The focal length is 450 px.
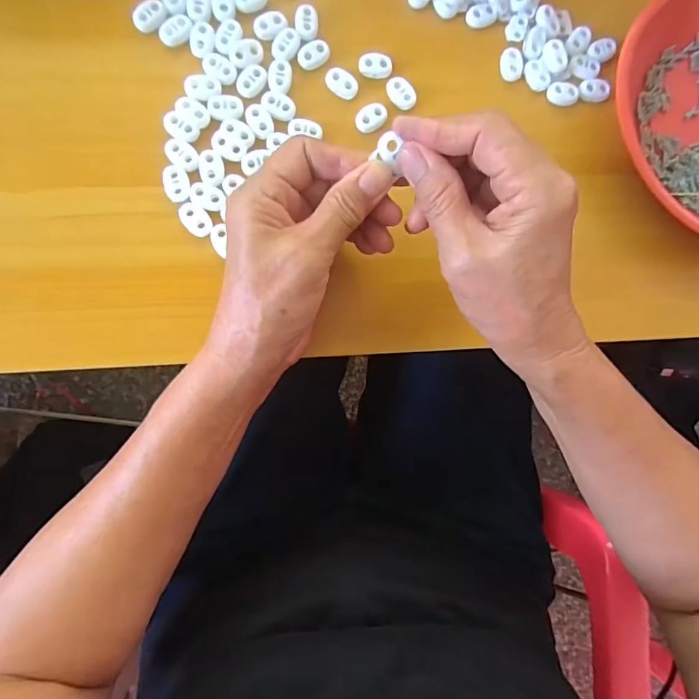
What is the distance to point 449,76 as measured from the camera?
12.72 inches

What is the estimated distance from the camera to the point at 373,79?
30.9 centimetres

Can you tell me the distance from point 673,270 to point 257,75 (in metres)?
0.31

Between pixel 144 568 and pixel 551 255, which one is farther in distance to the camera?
pixel 144 568

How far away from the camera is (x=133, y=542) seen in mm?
231

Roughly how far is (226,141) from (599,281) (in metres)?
0.29

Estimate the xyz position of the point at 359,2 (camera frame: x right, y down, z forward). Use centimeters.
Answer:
(0.7, -24.0, 31.8)

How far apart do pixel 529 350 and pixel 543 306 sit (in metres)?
0.02

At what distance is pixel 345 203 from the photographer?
0.23 m

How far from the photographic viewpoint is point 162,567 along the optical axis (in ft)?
0.84

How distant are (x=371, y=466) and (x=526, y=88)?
32.3 centimetres

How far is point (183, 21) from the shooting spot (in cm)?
28.9

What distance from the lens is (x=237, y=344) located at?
0.23 meters

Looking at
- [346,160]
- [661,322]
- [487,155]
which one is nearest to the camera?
[487,155]

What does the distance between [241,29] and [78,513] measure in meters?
0.31

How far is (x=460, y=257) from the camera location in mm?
217

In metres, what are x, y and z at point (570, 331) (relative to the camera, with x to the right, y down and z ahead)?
(0.111, -0.009, 0.229)

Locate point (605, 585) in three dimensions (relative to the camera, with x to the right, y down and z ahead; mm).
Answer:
(203, 188, 359)

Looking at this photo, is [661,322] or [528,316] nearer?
[528,316]

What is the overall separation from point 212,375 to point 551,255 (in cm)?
17.3

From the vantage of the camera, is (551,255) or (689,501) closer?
(551,255)

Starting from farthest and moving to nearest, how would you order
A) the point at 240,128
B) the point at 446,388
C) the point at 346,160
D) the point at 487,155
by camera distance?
the point at 446,388, the point at 240,128, the point at 346,160, the point at 487,155

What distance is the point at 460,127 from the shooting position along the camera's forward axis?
0.681ft
